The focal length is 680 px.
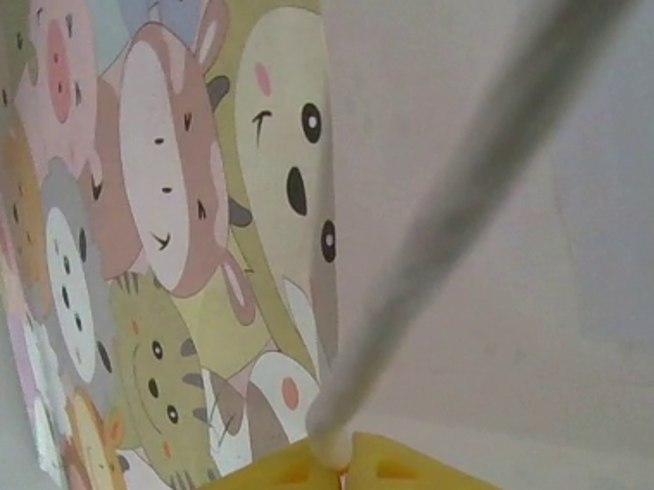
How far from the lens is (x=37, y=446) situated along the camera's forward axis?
0.31 meters

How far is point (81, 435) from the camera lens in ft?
0.78

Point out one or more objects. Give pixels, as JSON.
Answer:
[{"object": "cartoon-animal paper bag", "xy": [176, 204]}]

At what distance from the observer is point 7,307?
305 mm

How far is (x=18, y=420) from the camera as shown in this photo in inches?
12.48

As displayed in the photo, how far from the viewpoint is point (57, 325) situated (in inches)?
9.40

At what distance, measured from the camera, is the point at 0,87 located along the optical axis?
24.5 cm

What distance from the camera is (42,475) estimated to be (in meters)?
0.32
